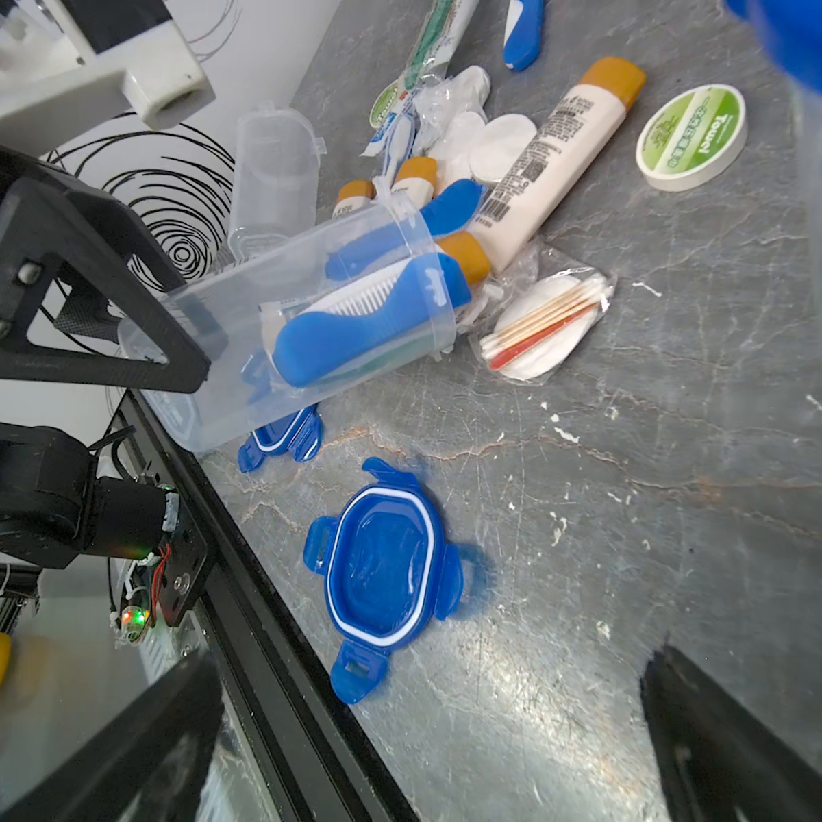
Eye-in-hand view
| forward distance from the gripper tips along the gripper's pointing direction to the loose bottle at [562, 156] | 0.206 metres. |
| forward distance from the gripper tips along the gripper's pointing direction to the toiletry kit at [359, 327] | 0.137 metres. |
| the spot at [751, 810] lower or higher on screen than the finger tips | Lower. |
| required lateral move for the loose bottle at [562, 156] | Right. |
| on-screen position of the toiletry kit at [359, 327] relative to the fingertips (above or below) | Above. |
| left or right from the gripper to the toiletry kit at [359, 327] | Left. |
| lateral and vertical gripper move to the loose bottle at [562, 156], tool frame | Right by 0.065 metres, up by 0.091 metres. |
